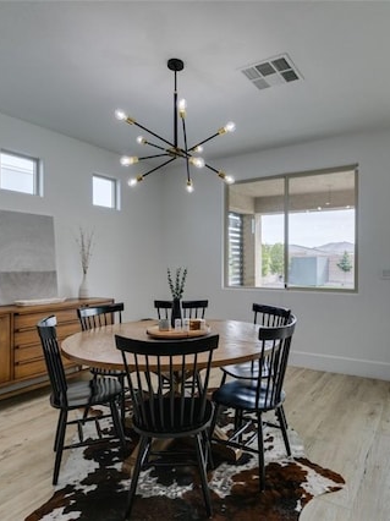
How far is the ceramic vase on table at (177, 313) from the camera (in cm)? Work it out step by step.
Edges: (176, 297), (176, 325)
Physical size ≈ 21.2 cm
Apparent size = 325 - 297 = 28 px
Focal length ≈ 340 px
Depth = focal length · physical size / apparent size = 340 · 21.2 / 28 = 257.4 cm
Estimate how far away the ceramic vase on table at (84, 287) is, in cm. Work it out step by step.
Edges: (83, 272), (83, 298)
Physical size ≈ 30.6 cm
Apparent size = 298 - 272 = 26 px
Depth = focal length · physical size / apparent size = 340 · 30.6 / 26 = 400.2 cm
